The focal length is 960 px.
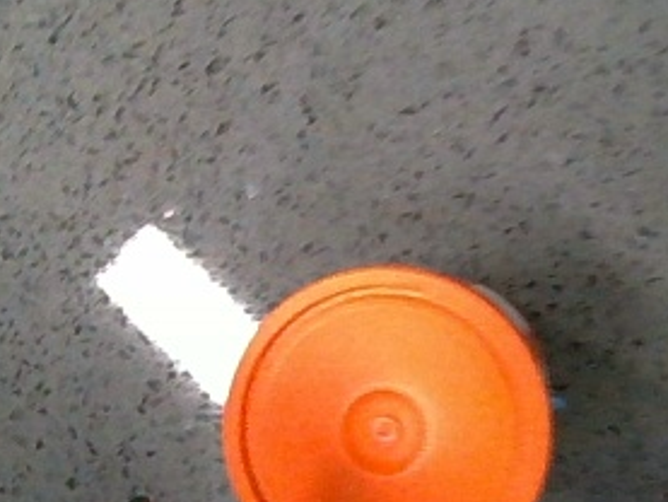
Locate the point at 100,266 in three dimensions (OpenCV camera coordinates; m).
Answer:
(-0.053, 0.004, 0.228)

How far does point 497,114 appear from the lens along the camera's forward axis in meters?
0.211

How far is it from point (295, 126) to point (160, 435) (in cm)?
7.6

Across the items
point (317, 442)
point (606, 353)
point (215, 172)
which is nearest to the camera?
point (317, 442)

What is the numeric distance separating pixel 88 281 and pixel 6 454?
4.5cm

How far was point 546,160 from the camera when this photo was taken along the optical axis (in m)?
0.208

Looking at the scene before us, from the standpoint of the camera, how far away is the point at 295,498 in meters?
0.133

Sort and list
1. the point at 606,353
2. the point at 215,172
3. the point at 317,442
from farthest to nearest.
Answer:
the point at 215,172
the point at 606,353
the point at 317,442

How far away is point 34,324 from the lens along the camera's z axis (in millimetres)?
230

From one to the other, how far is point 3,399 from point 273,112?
0.091m

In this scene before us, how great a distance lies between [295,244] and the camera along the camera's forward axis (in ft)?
0.717

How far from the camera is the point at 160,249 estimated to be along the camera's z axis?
22.5cm

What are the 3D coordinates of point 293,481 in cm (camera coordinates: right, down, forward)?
(-0.6, 3.2, 13.4)

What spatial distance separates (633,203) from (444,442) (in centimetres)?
9.7

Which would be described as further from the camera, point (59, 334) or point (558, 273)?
point (59, 334)

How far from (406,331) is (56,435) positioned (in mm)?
125

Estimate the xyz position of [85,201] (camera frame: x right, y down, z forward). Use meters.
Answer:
(-0.056, -0.011, 0.229)

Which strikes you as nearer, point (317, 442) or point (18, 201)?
point (317, 442)

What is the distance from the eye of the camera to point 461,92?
213 mm

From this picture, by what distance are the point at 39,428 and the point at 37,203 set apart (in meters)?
0.052

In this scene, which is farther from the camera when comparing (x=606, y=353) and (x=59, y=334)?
(x=59, y=334)

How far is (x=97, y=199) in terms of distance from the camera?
9.00 inches

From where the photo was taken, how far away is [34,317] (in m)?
0.230
